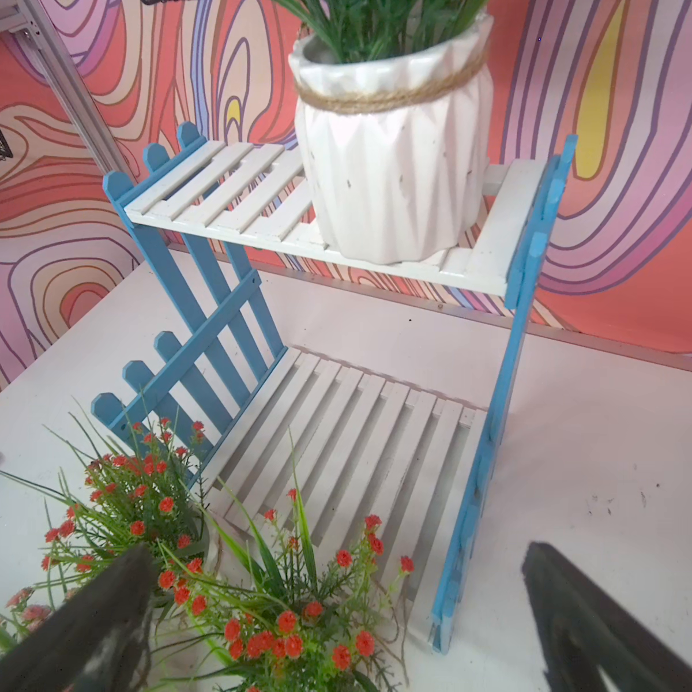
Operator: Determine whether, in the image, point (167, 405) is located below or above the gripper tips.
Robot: above
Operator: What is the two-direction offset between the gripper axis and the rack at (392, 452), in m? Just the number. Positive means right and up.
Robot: (+0.049, -0.205)
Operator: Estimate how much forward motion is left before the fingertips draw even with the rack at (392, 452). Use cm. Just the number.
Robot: 27.6
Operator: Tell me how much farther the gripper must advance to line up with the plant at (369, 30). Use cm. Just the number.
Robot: 12.5
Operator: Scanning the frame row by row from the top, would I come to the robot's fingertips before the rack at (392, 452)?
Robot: no
